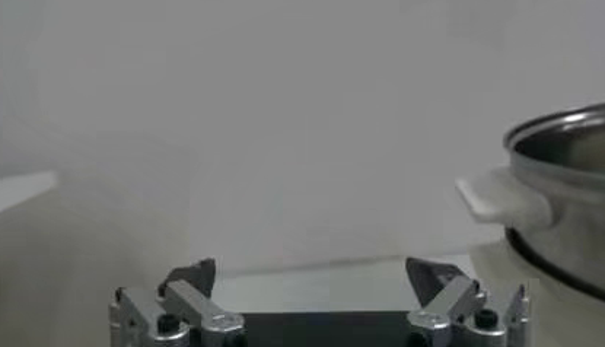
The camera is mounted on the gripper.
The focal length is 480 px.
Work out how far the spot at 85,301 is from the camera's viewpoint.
0.779m from the camera.
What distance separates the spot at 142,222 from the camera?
Around 0.736m.
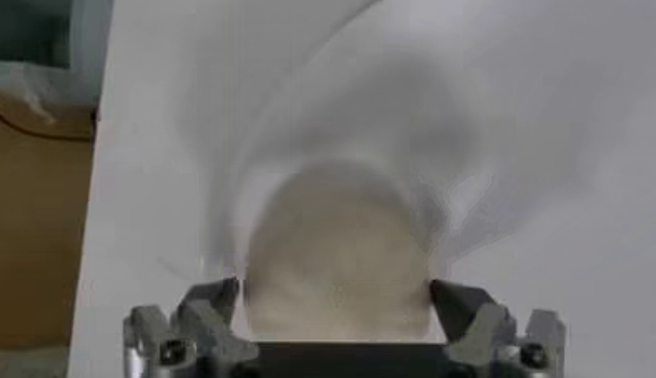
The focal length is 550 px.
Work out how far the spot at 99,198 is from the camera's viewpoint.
0.269m from the camera.
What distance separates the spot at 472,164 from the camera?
Around 0.252m.
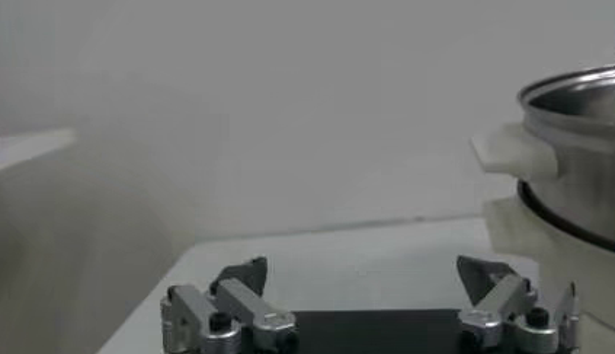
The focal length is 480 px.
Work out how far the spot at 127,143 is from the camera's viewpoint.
0.741m from the camera.
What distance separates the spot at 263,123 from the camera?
Around 0.698m.
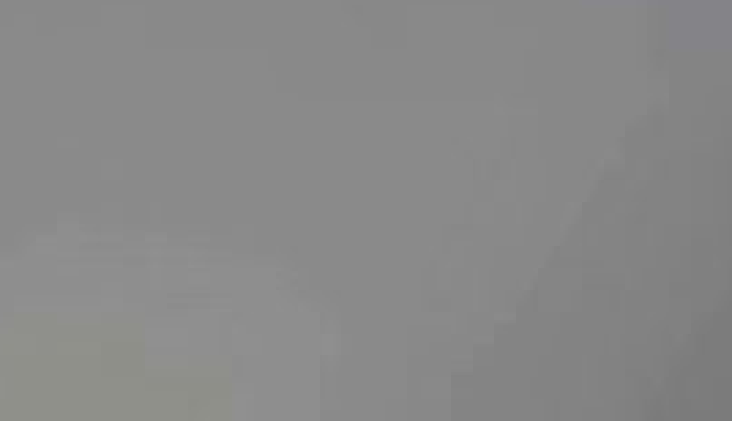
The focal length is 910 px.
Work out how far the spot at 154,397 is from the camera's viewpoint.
0.554m from the camera.
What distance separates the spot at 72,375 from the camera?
Around 0.559m.
